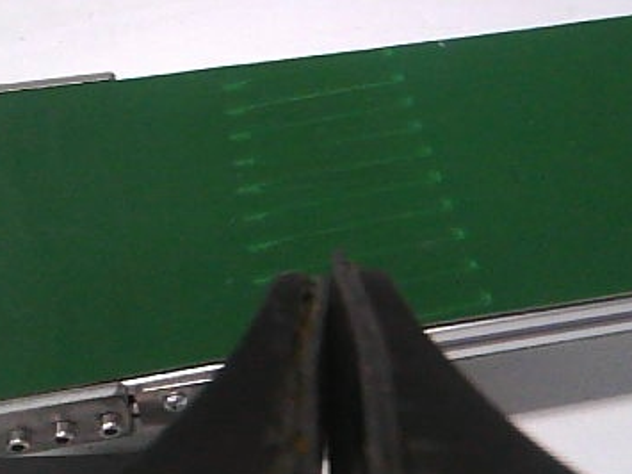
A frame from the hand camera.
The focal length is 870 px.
> What's the depth of the surface at 266,341 in this frame? Answer in centimeters. Answer in JSON.
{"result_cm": 9.9}
> What's the range from the camera to the surface at 510,11? Answer in centimeters. Answer in JSON.
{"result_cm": 52.1}
> From where the camera is, is the surface at 316,296 the more distant one compared to the surface at 276,385? Answer in JSON.
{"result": true}
> Quick one: depth of the surface at 223,47? Answer in centimeters. Answer in JSON.
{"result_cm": 50.4}
> Camera distance of the surface at 319,371? Answer in centimeters. Answer in JSON.
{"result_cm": 9.9}
